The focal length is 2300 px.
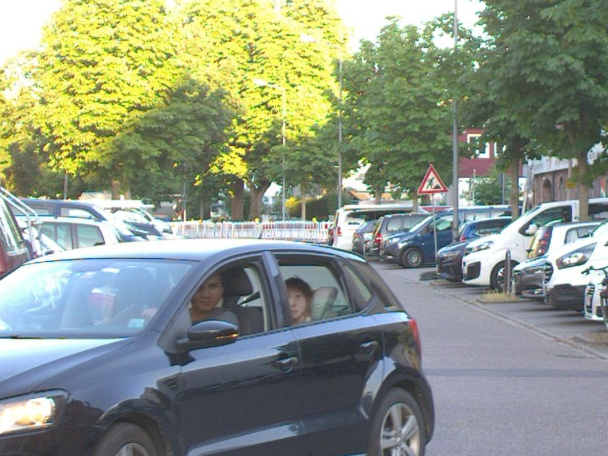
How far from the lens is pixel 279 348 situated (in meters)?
11.4

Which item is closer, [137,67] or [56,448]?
[56,448]

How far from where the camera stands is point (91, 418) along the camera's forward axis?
10475 mm

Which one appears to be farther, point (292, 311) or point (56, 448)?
point (292, 311)

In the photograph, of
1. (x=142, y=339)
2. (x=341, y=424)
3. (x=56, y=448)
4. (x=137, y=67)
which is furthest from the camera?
(x=137, y=67)

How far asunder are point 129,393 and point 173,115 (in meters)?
64.4

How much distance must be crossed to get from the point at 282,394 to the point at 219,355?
457mm

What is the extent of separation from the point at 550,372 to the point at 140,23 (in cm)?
5386

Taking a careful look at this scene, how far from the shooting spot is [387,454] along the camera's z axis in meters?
12.2

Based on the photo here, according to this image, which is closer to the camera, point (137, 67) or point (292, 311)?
point (292, 311)

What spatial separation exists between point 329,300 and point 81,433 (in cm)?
260

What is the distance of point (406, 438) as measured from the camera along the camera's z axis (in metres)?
12.3

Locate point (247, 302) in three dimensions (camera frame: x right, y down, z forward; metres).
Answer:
(-0.29, 0.38, 11.86)

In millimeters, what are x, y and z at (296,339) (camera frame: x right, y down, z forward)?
(-39, 561, 11601)

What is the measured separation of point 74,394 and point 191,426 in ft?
2.67

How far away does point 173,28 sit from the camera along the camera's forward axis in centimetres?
7674

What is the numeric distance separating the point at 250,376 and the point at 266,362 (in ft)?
1.03

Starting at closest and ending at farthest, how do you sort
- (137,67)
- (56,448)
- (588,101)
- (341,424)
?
(56,448) < (341,424) < (588,101) < (137,67)

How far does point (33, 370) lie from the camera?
1039 cm

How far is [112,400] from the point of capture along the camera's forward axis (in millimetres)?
10319

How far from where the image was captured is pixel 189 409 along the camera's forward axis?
10.7 meters

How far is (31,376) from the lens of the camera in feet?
34.1

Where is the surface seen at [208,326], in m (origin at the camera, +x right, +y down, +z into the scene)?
(-0.46, 0.47, 11.07)
